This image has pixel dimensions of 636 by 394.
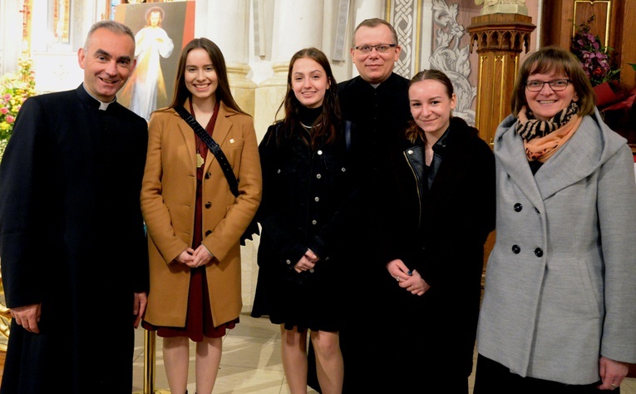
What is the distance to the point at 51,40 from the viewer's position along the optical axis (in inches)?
514

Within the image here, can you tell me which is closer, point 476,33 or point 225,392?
point 225,392

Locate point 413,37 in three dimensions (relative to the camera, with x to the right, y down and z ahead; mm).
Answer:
(902, -1502, 5910)

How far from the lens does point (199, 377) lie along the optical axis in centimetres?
289

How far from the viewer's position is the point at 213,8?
5.36m

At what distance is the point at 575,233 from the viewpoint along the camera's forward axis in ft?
6.95

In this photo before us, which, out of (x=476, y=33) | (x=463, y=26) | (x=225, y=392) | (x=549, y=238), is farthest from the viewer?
(x=463, y=26)

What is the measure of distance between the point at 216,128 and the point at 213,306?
0.79 meters

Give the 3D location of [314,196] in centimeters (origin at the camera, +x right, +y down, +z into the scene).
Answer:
(-1, 0, 278)

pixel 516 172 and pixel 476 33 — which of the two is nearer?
pixel 516 172

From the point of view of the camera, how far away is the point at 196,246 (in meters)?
2.76

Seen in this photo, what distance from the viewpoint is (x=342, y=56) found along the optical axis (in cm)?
541

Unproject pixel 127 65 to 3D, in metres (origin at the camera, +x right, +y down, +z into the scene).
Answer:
(-0.76, -0.53, 2.50)

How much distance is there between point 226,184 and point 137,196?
393 mm

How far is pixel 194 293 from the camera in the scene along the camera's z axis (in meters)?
2.76

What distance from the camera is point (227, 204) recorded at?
2.79 meters

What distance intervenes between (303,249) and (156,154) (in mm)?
760

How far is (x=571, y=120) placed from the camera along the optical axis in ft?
7.14

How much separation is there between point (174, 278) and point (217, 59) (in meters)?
0.98

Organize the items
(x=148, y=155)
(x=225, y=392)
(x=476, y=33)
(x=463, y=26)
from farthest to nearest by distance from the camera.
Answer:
(x=463, y=26) → (x=476, y=33) → (x=225, y=392) → (x=148, y=155)

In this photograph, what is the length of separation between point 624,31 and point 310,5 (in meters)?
2.62

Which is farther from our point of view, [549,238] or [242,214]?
[242,214]

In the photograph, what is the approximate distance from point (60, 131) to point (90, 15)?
39.8 ft
